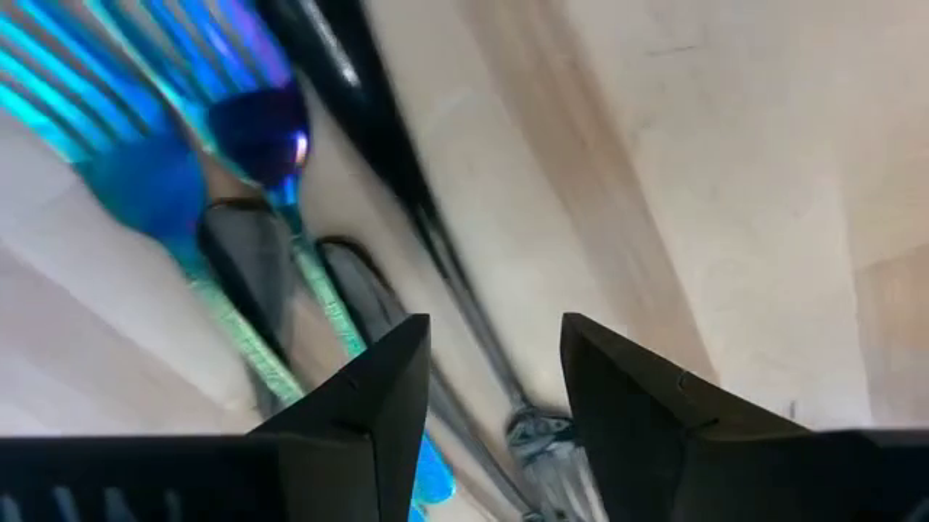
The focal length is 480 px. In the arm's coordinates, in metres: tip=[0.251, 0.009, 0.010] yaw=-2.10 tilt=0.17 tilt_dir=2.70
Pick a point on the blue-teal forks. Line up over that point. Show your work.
Blue-teal forks: pixel (173, 173)
Going straight down, the gripper lands at: (501, 287)
Error right in the picture ≈ -0.074 m
Error up in the picture ≈ 0.035 m
Picture right, in the arm's axes = (cos(yaw), sin(yaw)) = (cos(-2.10), sin(-2.10)) = (-0.505, -0.863)
Picture up, in the arm's axes = (-sin(yaw), cos(yaw)) = (0.863, -0.505)
Move = error right × picture right + error up × picture up = -0.074 × (-0.505, -0.863) + 0.035 × (0.863, -0.505) = (0.068, 0.046) m
Target = tip + move = (0.251, 0.009) + (0.068, 0.046) = (0.319, 0.055) m
Length of the move = √(0.068² + 0.046²) = 0.082 m
Lined up to begin with (within 0.02 m)? 0.082 ≥ 0.02, so no
